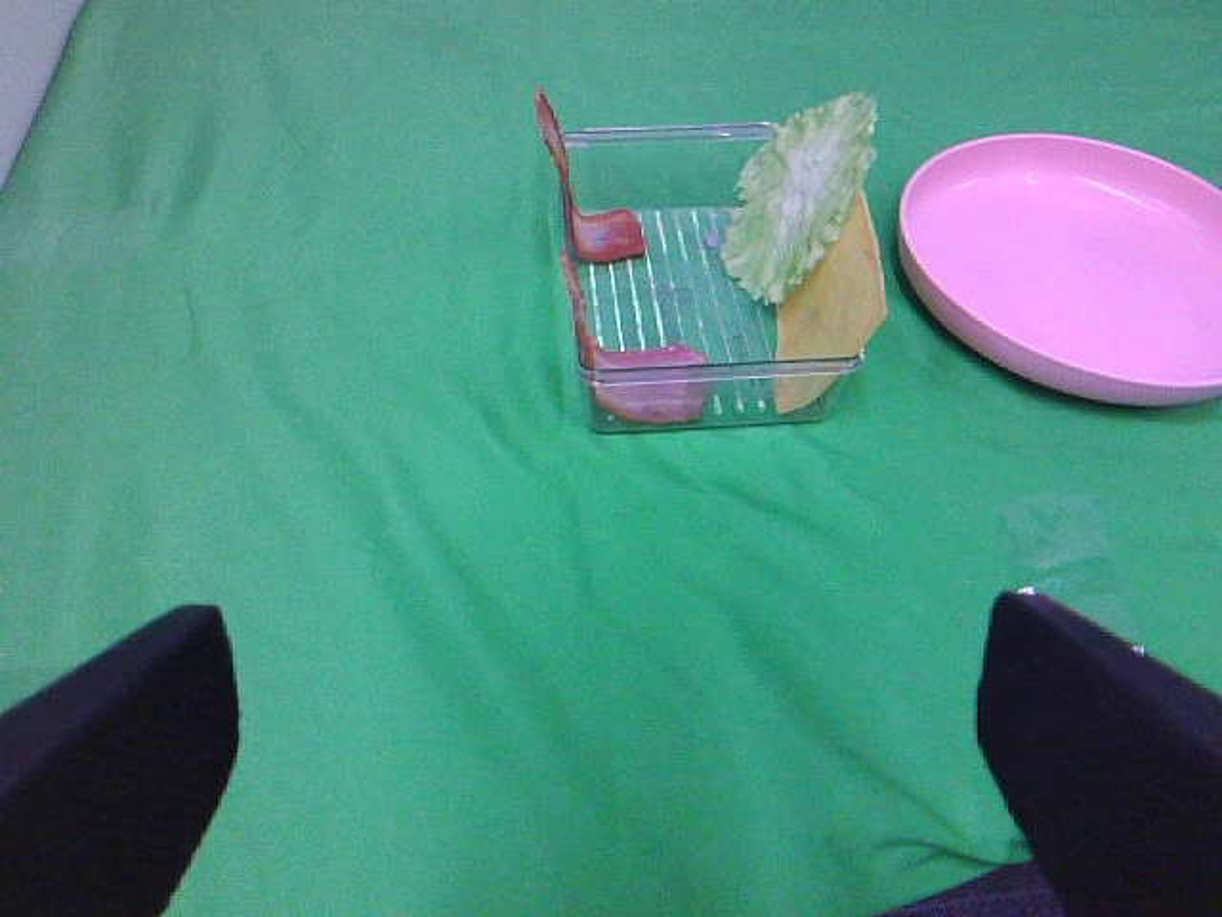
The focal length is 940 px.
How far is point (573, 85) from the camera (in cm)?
65.5
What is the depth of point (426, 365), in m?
0.483
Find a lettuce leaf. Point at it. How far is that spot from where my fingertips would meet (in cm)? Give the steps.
Where the fingertips would meet: at (606, 664), depth ≈ 12.1 cm
Lettuce leaf: at (799, 186), depth ≈ 50.8 cm
Ahead = object depth − fingertip depth = 50.8 − 12.1 = 38.7 cm
Right of the fingertips ≈ 10.3 cm
Down from the fingertips ≈ -15.5 cm
Total distance = √(ahead² + right² + down²) = √(38.7² + 10.3² + (-15.5)²) = 42.9 cm
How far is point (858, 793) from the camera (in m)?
0.354
